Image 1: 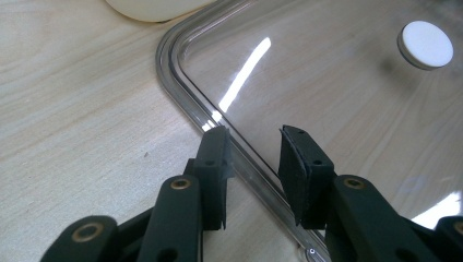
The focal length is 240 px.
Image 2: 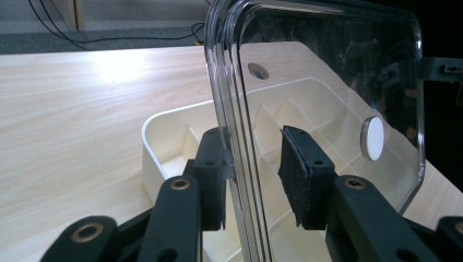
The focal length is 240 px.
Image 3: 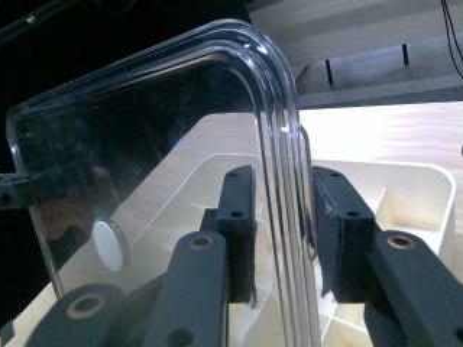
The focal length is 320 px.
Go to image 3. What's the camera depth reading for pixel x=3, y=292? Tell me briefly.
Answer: Roughly 110.8cm from the viewpoint.
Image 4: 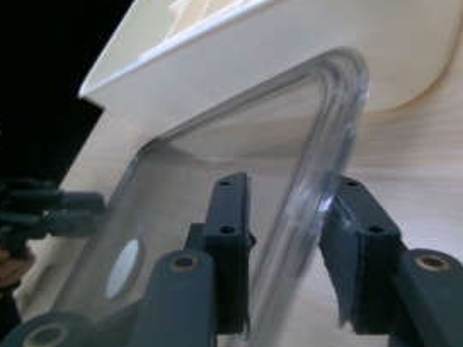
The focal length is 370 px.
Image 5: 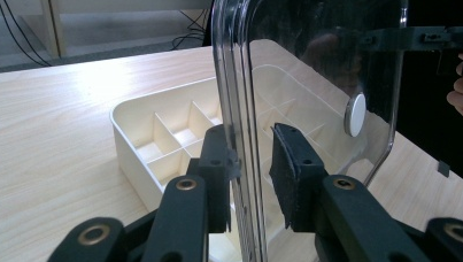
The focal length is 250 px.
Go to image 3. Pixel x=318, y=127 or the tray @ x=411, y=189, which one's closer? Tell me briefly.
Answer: That would be the tray @ x=411, y=189.
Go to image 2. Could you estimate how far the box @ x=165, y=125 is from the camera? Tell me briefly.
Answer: Looks like 22.4cm.
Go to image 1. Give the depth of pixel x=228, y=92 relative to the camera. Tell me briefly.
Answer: It's roughly 13.3cm from the lens.
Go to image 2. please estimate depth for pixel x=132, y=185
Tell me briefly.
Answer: The depth is 24.0cm.
